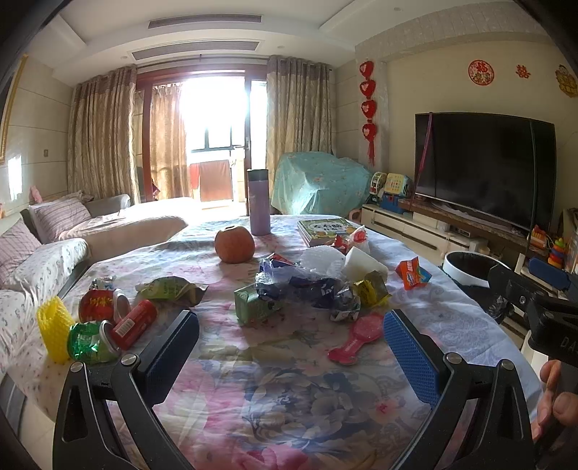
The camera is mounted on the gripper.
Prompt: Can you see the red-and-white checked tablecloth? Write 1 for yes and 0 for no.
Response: 0

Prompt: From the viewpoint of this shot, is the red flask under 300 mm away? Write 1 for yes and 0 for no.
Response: not in the image

Prompt: Locate the purple flask with one point.
Response: (258, 202)

